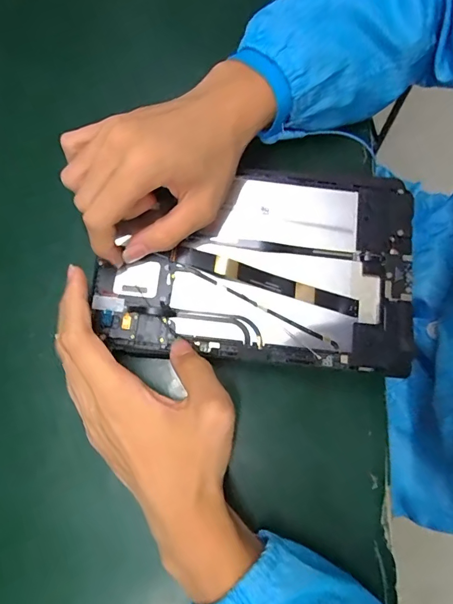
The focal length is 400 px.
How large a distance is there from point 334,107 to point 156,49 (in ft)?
1.460

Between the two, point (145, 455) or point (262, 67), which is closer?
point (145, 455)

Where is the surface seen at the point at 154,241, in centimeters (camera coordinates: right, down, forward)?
(-5.3, -4.4, 29.5)

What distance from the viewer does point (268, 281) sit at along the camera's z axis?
30.8 centimetres

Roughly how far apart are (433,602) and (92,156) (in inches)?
44.61

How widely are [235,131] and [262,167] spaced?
44 millimetres

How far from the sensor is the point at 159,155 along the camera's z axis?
26.1 cm

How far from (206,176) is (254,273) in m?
0.079

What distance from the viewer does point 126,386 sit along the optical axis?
0.244 meters

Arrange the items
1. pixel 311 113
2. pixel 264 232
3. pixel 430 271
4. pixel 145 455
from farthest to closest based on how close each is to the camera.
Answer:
pixel 264 232 → pixel 430 271 → pixel 311 113 → pixel 145 455

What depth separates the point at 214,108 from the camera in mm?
286

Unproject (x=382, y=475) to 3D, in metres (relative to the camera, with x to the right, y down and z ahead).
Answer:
(0.117, 0.130, 0.303)

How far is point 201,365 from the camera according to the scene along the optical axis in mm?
262

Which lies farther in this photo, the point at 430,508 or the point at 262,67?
the point at 430,508

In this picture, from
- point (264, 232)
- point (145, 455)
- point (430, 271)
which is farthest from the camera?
point (264, 232)

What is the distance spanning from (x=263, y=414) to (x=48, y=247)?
0.233 meters

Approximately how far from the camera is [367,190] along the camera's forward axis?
32.7cm

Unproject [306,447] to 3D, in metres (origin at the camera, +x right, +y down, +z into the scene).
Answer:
(0.062, 0.111, 0.309)

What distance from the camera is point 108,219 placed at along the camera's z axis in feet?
0.858

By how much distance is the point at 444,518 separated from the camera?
438 mm

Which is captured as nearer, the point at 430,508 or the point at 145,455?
the point at 145,455

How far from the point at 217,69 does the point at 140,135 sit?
90 mm

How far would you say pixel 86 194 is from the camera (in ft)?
0.915
